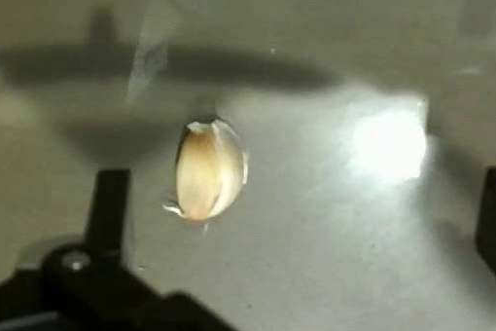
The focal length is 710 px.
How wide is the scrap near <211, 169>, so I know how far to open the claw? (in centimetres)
2.2 cm
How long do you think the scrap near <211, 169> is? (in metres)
It measures roughly 0.032 m.
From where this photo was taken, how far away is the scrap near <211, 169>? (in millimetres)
About 208 mm from the camera.
